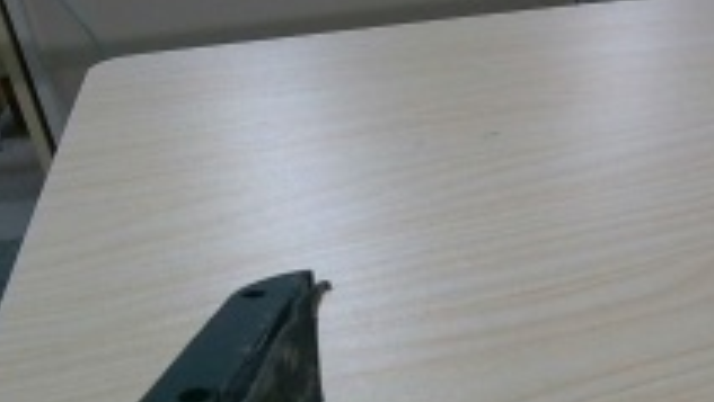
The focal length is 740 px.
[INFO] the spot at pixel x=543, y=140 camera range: 33 centimeters
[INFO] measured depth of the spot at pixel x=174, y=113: 39 centimeters
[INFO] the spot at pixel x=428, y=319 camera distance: 22 centimeters
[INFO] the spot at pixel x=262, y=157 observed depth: 33 centimeters
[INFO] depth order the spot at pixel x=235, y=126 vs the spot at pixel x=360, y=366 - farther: the spot at pixel x=235, y=126
